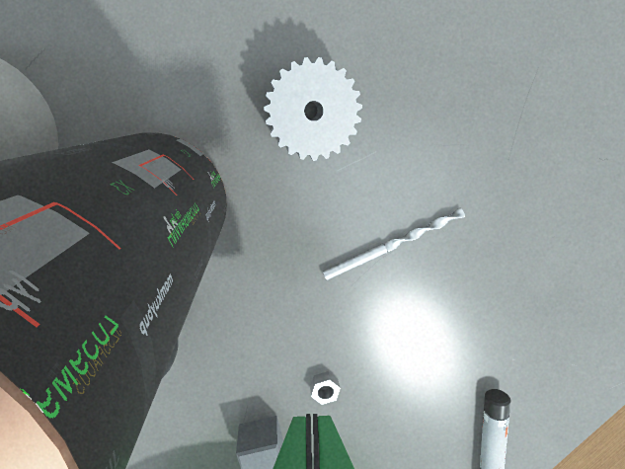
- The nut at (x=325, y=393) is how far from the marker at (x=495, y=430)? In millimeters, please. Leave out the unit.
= 93
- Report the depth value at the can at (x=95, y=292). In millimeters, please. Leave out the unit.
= 48
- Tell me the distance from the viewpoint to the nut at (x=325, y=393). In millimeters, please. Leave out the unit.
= 192
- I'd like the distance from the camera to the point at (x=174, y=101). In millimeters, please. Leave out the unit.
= 145
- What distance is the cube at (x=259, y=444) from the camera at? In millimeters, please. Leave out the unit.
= 180
